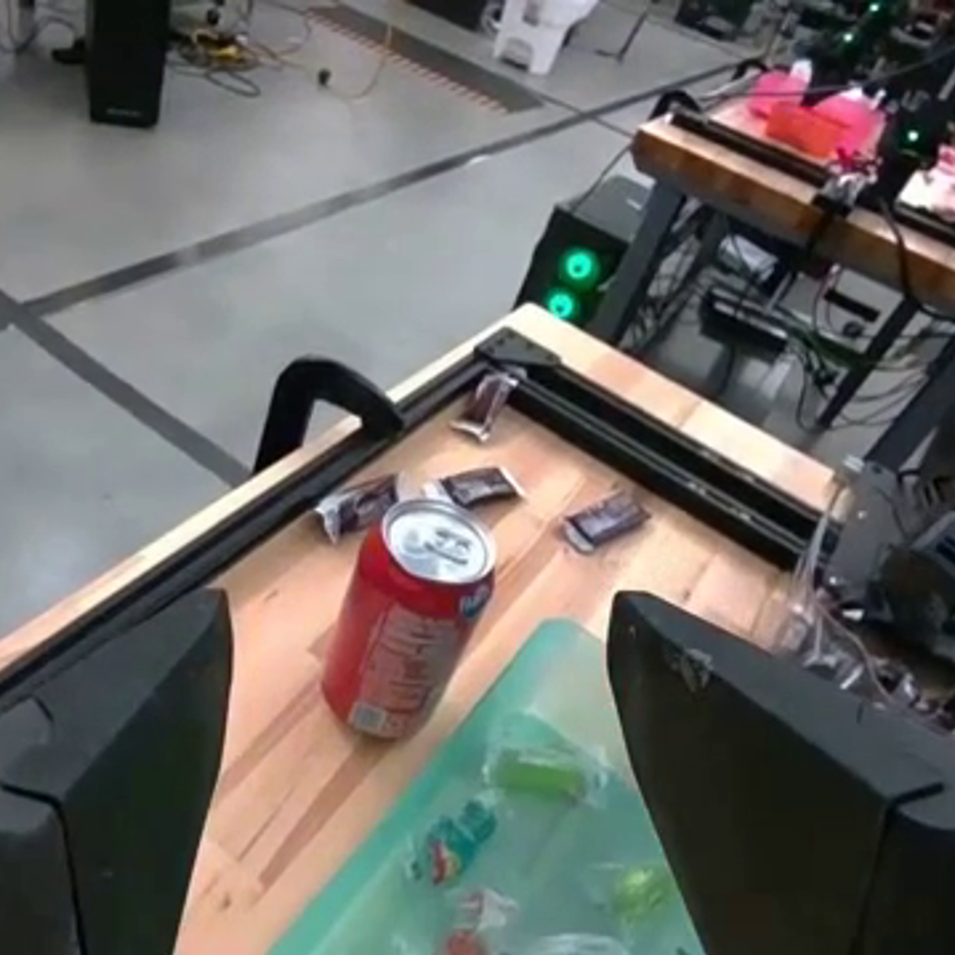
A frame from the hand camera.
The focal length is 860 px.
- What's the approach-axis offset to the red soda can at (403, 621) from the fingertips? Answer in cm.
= 25.2
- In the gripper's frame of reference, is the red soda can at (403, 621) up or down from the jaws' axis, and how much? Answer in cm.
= 13.7 down
